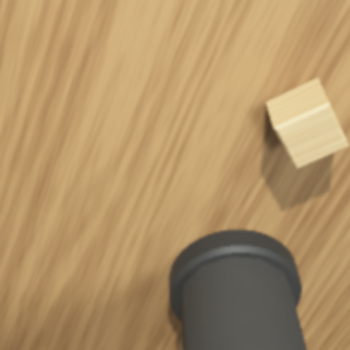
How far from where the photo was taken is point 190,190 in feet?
1.466

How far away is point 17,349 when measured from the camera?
0.526 metres

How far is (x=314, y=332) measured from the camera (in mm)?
526

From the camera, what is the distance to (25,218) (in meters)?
0.454
